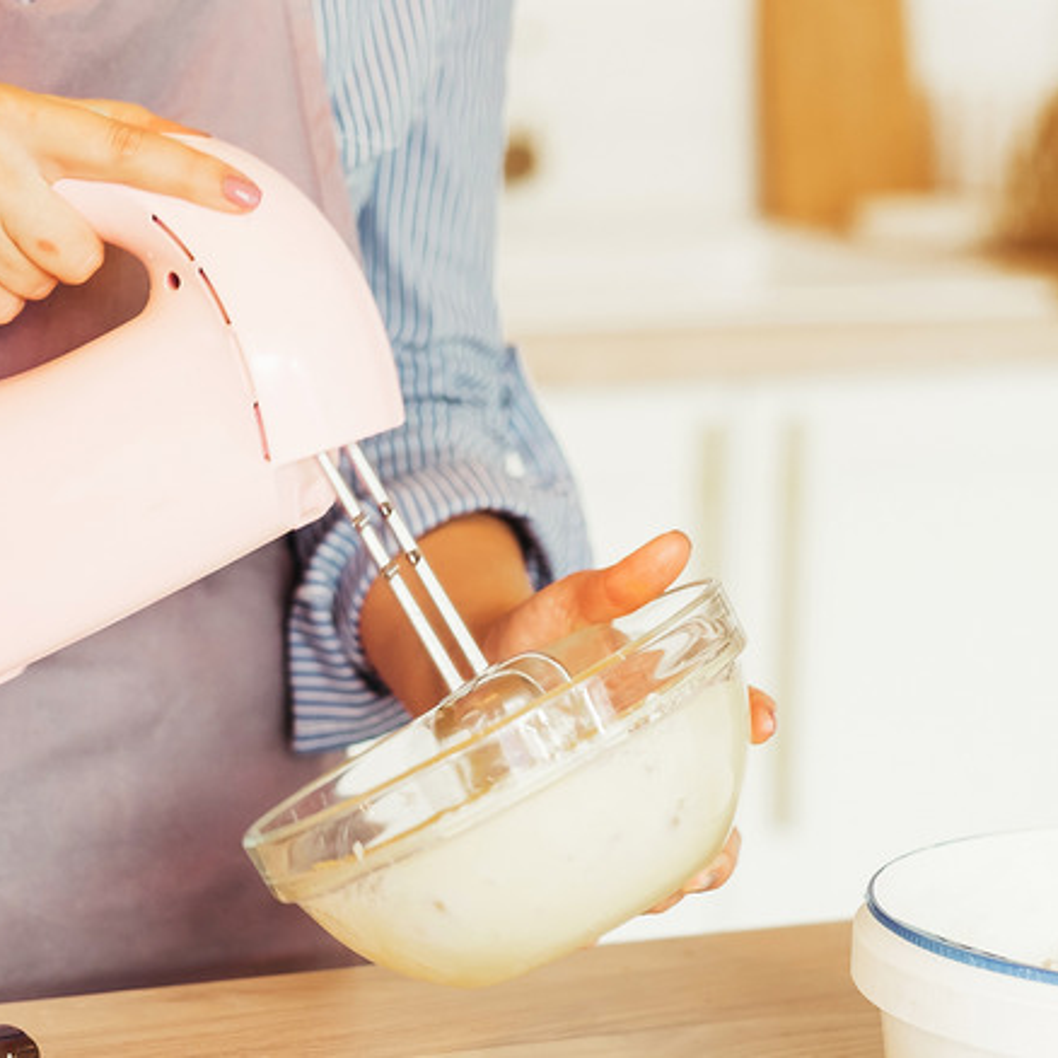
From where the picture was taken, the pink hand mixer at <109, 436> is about 93.6 centimeters away.
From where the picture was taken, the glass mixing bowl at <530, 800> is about 85.9 centimeters away.
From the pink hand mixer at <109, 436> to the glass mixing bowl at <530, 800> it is 19.2 centimeters.
